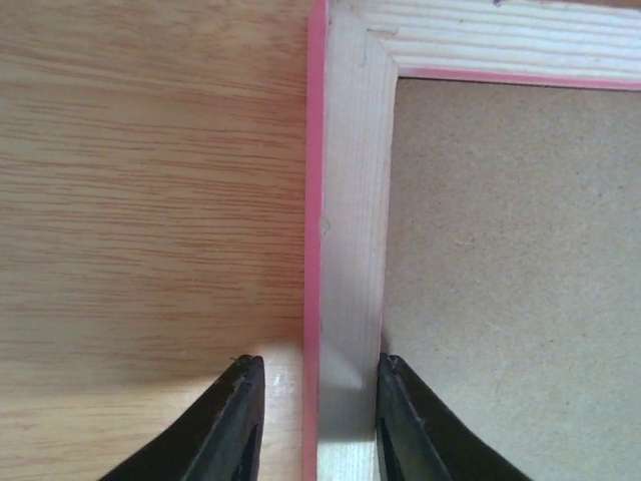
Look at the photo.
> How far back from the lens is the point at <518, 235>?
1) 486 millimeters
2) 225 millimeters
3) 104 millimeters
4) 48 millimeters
3
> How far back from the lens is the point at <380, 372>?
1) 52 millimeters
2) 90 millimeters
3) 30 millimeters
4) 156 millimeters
2
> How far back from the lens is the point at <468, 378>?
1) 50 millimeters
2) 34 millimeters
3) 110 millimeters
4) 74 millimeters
3
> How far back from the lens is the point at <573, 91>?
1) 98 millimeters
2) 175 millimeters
1
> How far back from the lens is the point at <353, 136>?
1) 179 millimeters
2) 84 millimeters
2
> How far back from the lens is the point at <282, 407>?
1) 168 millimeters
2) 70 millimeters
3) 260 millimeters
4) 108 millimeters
4
